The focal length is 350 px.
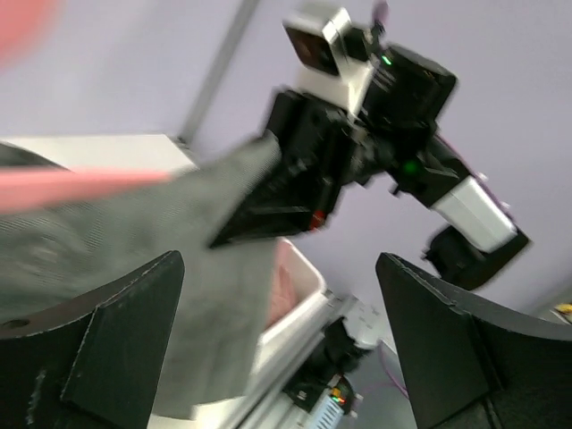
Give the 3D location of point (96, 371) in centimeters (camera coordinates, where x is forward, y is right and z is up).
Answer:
(8.1, -4.5, -3.6)

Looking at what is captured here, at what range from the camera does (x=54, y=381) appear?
0.066 meters

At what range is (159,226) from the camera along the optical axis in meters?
0.189

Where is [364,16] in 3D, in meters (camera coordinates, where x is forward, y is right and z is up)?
(0.792, 0.177, 0.462)

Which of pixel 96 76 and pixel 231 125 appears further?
pixel 231 125

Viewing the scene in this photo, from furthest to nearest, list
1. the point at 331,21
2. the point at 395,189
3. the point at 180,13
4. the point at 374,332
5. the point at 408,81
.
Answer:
the point at 180,13
the point at 374,332
the point at 395,189
the point at 408,81
the point at 331,21

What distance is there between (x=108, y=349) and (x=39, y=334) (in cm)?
2.5

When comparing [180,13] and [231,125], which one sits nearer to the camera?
[180,13]

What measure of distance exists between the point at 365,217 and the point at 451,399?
85.4 cm

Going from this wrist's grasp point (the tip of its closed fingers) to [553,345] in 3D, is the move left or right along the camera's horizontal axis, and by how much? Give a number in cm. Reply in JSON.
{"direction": "right", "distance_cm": 4.5}

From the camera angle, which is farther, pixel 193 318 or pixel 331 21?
pixel 193 318

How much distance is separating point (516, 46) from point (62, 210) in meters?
0.839

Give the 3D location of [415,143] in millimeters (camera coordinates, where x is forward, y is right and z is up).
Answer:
(322, 119, 69)

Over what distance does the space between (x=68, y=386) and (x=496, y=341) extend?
87 millimetres

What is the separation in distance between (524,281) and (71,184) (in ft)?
2.948

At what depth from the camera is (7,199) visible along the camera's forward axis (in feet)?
0.453

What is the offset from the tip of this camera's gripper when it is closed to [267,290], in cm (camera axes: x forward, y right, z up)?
(14.4, -1.5, -4.2)

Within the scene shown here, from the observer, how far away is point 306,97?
252 mm

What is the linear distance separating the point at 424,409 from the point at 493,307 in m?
0.039

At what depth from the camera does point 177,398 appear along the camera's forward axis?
25.8 centimetres

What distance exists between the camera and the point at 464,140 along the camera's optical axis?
30.26 inches

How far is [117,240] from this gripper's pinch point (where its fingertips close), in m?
0.088

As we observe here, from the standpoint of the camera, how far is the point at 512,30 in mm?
681

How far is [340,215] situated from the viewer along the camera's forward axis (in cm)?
95.7

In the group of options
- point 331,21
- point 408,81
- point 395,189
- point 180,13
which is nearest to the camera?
point 331,21

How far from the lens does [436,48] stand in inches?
29.37

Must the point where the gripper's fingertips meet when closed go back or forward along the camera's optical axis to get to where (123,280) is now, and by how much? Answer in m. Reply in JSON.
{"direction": "back", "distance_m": 0.040}
